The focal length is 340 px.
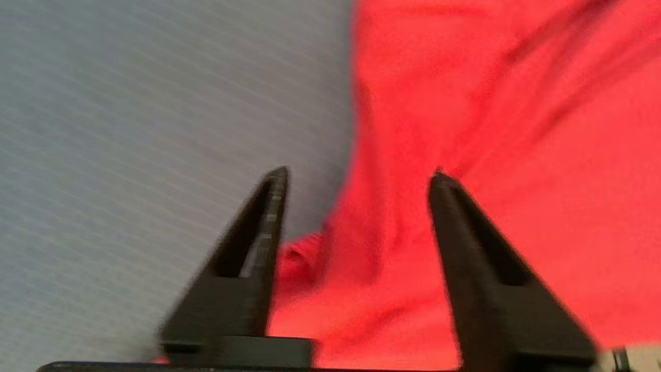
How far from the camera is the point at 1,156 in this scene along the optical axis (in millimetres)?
198
